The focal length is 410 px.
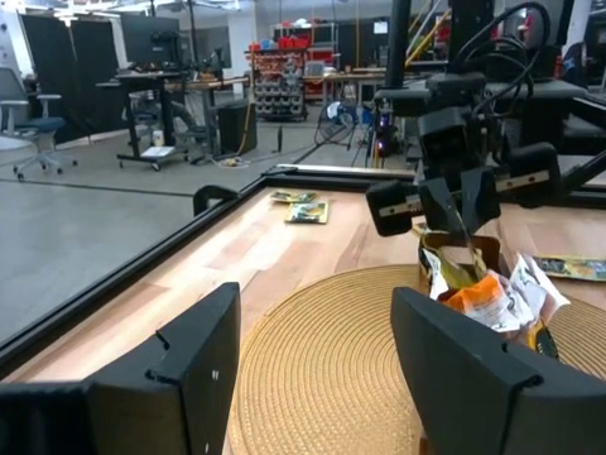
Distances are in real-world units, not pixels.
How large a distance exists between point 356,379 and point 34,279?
2204 mm

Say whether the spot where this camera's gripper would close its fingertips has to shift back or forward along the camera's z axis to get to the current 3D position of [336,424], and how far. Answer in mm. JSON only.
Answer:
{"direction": "forward", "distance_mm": 170}

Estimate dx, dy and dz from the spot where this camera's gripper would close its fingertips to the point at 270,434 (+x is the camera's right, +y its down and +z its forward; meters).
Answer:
(-0.027, 0.119, 0.163)

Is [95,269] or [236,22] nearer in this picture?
[95,269]

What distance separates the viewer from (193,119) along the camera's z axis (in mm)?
4212

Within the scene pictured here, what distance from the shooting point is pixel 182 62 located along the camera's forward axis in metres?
3.873

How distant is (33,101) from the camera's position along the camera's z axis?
383.1 centimetres

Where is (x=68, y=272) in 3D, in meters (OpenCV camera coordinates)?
(-1.220, 0.233, 2.059)

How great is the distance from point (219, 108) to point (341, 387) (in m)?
3.896

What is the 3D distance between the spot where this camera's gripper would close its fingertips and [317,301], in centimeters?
31.2

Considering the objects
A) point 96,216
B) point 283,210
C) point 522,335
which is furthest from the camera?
point 96,216

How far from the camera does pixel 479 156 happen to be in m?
0.394

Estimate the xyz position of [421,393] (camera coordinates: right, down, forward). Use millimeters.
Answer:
(26, 37, 91)

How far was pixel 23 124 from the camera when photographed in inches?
142.80

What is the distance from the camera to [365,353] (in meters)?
0.344

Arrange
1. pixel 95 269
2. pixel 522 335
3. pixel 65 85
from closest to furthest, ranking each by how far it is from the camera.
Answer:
pixel 522 335 < pixel 95 269 < pixel 65 85

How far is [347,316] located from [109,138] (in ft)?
17.219

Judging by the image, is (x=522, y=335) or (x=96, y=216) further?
(x=96, y=216)

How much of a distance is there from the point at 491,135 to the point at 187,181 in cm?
315.3

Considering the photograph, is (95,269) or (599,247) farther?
(95,269)

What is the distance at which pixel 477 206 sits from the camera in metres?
0.376

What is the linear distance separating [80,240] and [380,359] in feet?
8.204

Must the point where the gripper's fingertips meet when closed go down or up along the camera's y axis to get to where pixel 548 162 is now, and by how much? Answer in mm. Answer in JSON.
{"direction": "up", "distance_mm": 83}

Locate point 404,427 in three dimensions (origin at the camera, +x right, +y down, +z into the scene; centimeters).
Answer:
(6.8, 13.5, 27.6)

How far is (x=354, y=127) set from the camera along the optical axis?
422.2cm

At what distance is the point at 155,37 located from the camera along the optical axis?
3.731 meters

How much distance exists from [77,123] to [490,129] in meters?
4.546
